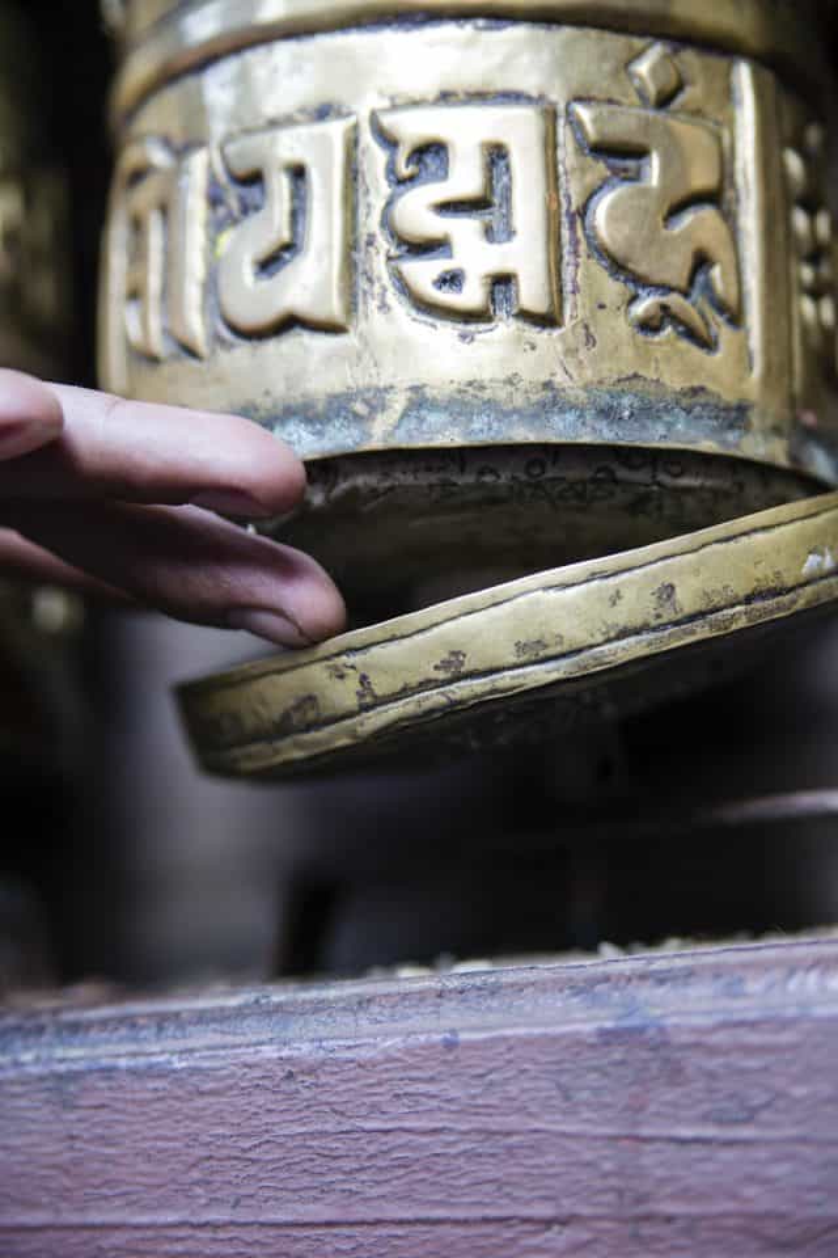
Relative to the camera, the sanskrit letter at (663, 205) sits at a depth of 42.6 cm.
Judging from the image, the sanskrit letter at (663, 205) is about 6.0 cm long.
